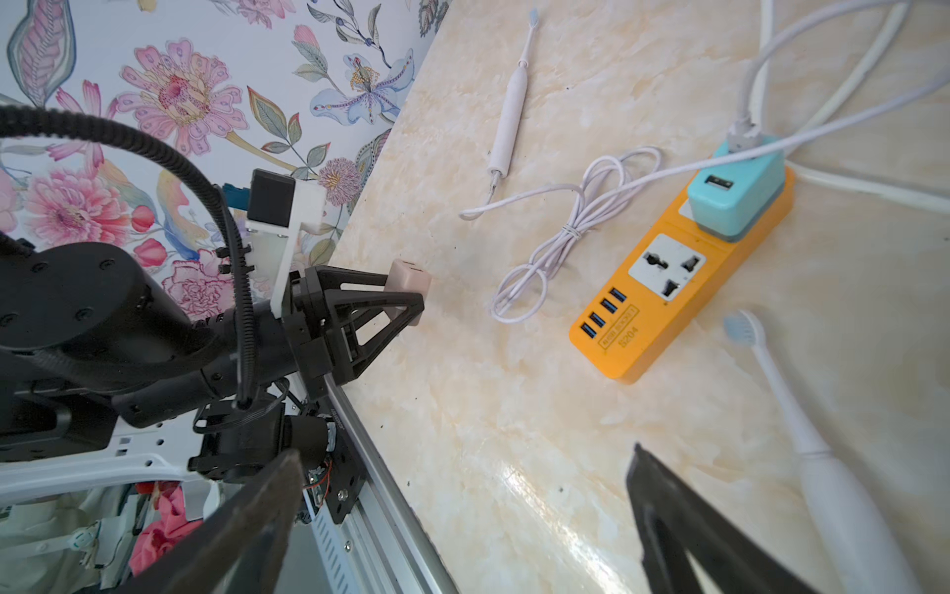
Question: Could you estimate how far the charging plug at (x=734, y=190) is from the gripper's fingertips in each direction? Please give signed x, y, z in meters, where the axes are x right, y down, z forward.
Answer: (0.138, -0.095, 0.074)

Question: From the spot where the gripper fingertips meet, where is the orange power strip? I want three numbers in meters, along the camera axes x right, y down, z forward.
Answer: (0.141, -0.064, 0.120)

